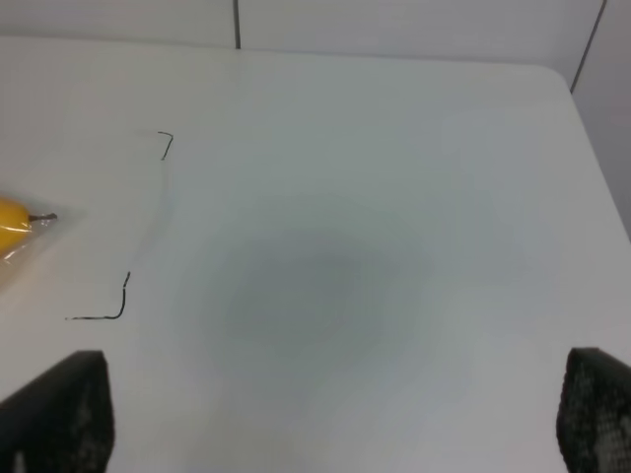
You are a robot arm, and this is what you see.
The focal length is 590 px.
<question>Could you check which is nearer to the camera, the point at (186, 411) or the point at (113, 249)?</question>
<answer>The point at (186, 411)</answer>
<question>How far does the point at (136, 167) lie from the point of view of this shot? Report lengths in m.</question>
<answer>0.558 metres</answer>
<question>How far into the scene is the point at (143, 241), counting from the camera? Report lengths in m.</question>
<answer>0.495 metres</answer>
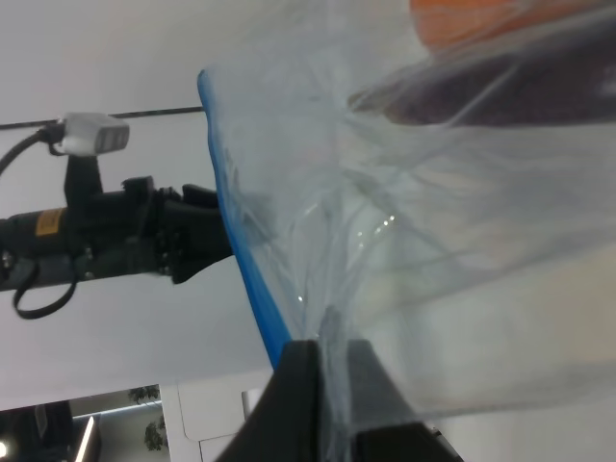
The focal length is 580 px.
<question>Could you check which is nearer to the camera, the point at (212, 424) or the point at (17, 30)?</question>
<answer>The point at (17, 30)</answer>
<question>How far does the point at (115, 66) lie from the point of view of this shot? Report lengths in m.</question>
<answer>0.617 metres</answer>
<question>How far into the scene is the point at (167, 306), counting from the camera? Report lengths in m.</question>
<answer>0.720 metres</answer>
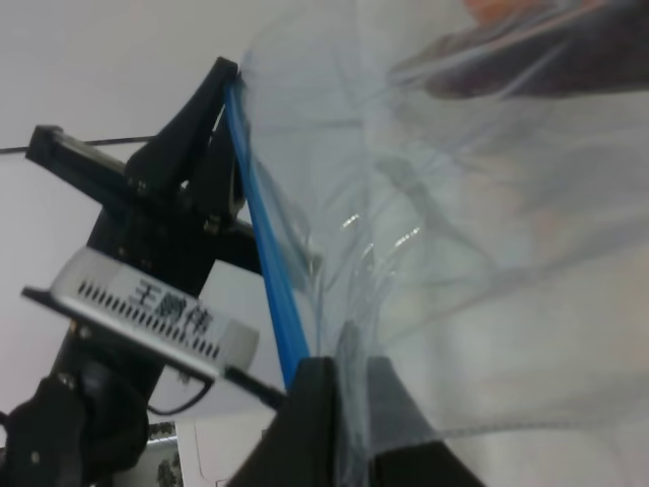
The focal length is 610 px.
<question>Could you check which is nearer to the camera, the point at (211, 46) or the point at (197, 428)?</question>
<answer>The point at (211, 46)</answer>
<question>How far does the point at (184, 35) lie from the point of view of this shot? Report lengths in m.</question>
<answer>0.619 metres</answer>
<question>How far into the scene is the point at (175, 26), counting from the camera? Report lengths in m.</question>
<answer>0.617 metres</answer>
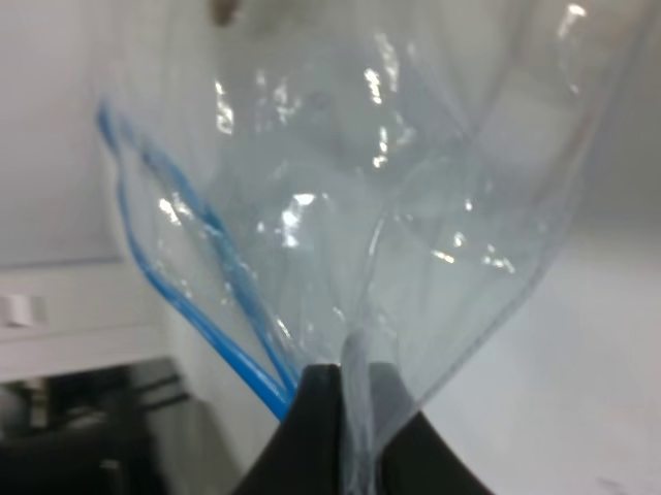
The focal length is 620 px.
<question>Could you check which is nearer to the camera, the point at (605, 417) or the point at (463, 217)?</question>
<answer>The point at (605, 417)</answer>
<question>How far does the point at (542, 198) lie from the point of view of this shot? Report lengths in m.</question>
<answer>0.158 metres</answer>
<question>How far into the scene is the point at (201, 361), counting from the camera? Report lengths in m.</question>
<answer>0.488 metres</answer>
